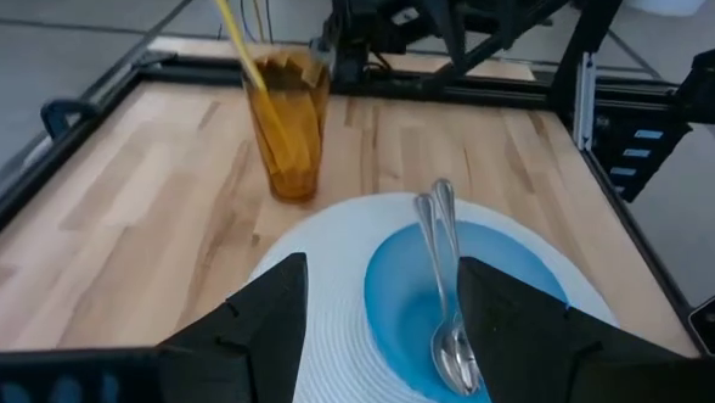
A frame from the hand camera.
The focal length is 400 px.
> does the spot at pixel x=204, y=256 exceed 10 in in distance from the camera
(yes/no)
Yes
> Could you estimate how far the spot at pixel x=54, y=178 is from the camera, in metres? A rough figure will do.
Approximately 0.49 m
